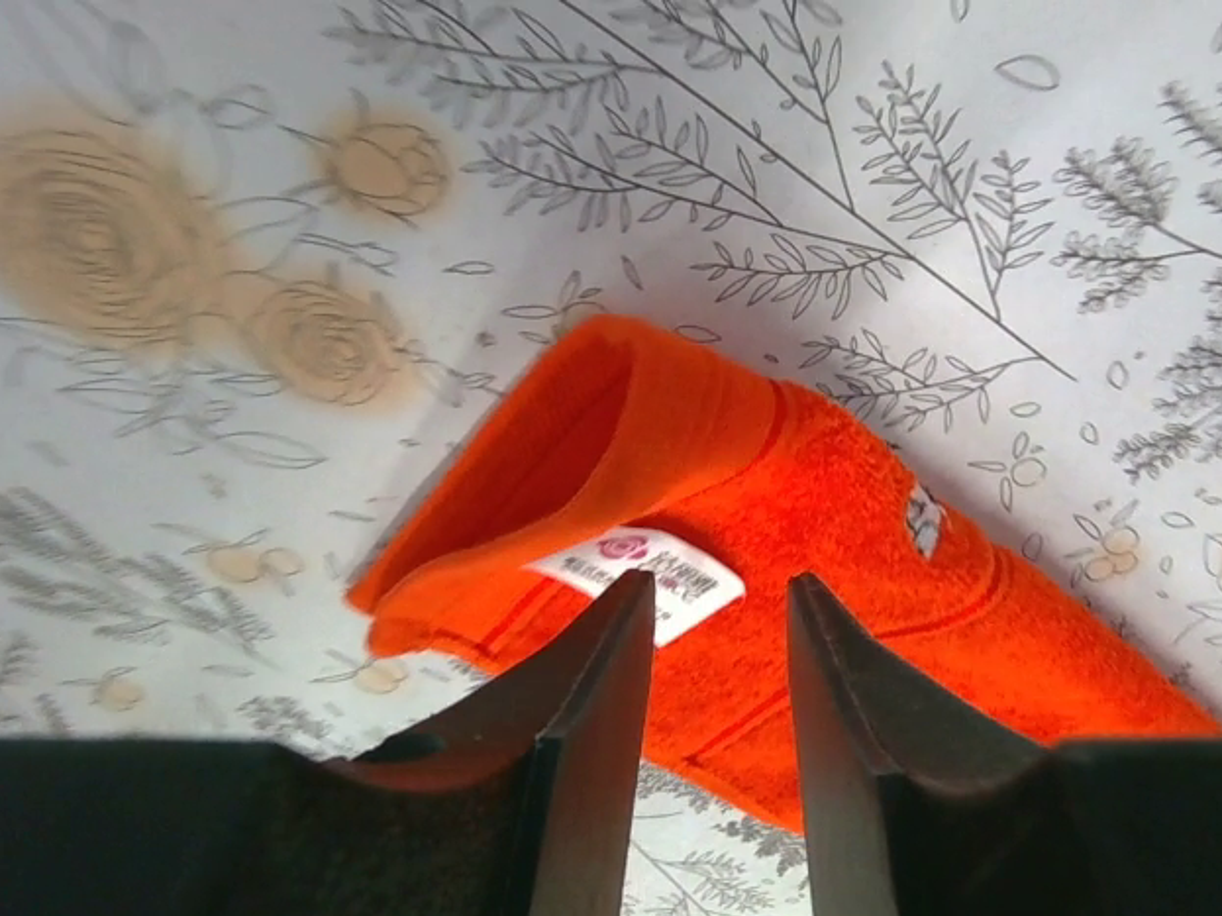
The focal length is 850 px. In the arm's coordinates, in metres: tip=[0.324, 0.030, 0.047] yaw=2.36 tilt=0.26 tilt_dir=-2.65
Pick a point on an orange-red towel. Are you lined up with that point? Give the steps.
Orange-red towel: pixel (646, 436)
Going straight down, the gripper lands at: (709, 487)
Offset right in the picture ~ -0.012 m
Offset up in the picture ~ 0.016 m
Picture right, in the arm's axes = (cos(yaw), sin(yaw)) = (cos(2.36), sin(2.36)) = (-0.710, 0.704)
Picture up, in the arm's axes = (-sin(yaw), cos(yaw)) = (-0.704, -0.710)
Move = offset right * picture right + offset up * picture up = -0.012 * (-0.710, 0.704) + 0.016 * (-0.704, -0.710) = (-0.003, -0.020) m
Goal = tip + move = (0.324, 0.030) + (-0.003, -0.020) = (0.321, 0.010) m
Length of the move = sqrt((-0.003)**2 + (-0.020)**2) = 0.02022 m
Lined up (within 0.02 m)? 0.02022 >= 0.02, so no
